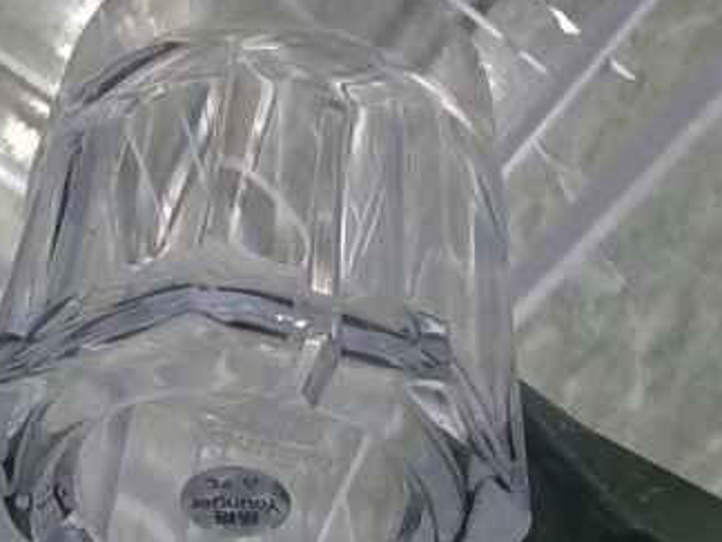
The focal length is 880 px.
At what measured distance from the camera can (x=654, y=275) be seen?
0.304 meters

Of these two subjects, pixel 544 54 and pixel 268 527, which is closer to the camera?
pixel 268 527

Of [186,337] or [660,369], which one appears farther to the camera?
[660,369]

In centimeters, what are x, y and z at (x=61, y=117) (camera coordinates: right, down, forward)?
(-4.1, -2.1, 11.7)

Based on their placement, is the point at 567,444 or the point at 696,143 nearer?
the point at 567,444

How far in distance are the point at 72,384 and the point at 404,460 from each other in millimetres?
36

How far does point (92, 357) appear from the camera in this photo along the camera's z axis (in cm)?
8.5

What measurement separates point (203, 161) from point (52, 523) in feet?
0.147

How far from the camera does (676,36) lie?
26.6 centimetres

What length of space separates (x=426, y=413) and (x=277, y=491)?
0.021m

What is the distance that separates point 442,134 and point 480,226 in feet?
0.042

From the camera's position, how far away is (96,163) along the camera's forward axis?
101 mm

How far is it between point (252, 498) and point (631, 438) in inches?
10.45

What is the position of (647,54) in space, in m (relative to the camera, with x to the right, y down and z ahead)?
(0.085, -0.065, 0.268)

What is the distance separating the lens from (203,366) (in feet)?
0.281

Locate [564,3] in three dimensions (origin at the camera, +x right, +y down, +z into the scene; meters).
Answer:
(0.059, -0.078, 0.259)

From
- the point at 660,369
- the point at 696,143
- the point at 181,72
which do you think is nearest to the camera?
the point at 181,72

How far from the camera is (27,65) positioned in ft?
0.852

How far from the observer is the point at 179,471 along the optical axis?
0.317 feet

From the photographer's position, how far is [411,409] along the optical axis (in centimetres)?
9.1

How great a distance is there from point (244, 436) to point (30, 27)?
0.670ft

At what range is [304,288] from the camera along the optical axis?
89 millimetres

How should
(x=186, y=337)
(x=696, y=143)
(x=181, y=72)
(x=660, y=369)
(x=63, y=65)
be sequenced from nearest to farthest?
(x=186, y=337) < (x=181, y=72) < (x=63, y=65) < (x=696, y=143) < (x=660, y=369)
